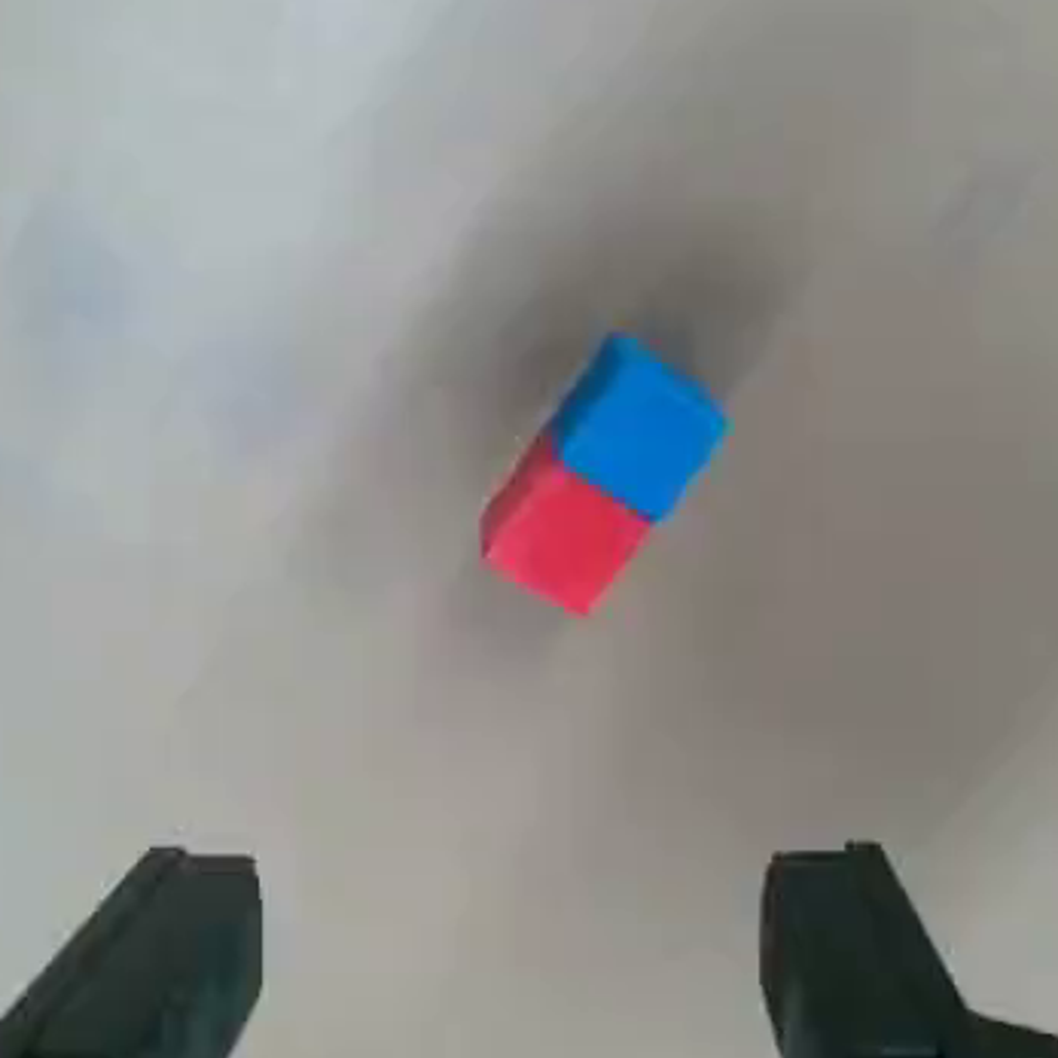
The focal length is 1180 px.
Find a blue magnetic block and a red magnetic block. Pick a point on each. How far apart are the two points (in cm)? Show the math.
Blue magnetic block: pixel (641, 422), depth ≈ 32.4 cm
Red magnetic block: pixel (568, 532), depth ≈ 33.2 cm
Offset across the image ≈ 3.6 cm
Depth offset = 33.2 − 32.4 = 0.8 cm
Straight-line distance = √(offset across the image² + depth offset²) = √(3.6² + 0.8²) = 3.7 cm
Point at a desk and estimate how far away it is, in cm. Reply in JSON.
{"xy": [74, 211], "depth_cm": 31.9}
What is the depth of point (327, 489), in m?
0.353
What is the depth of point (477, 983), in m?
0.418
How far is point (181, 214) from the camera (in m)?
0.323
